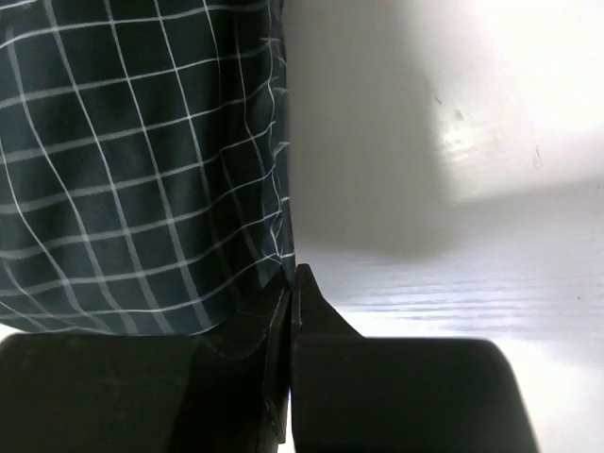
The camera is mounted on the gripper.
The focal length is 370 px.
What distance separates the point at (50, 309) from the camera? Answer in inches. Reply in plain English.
The distance between the lens and the point at (50, 309) is 6.4 inches.

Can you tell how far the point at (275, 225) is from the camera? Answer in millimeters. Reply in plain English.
Looking through the camera, the point at (275, 225) is about 177 millimeters away.

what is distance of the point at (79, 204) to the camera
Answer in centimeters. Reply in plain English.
In this image, the depth of the point at (79, 204) is roughly 14.7 centimeters.

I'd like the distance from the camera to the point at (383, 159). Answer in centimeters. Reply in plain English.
Seen from the camera, the point at (383, 159) lies at a depth of 19.9 centimeters.

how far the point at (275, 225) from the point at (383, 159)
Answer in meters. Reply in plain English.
The estimated distance from the point at (383, 159) to the point at (275, 225) is 0.070 meters.

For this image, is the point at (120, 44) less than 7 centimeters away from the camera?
no

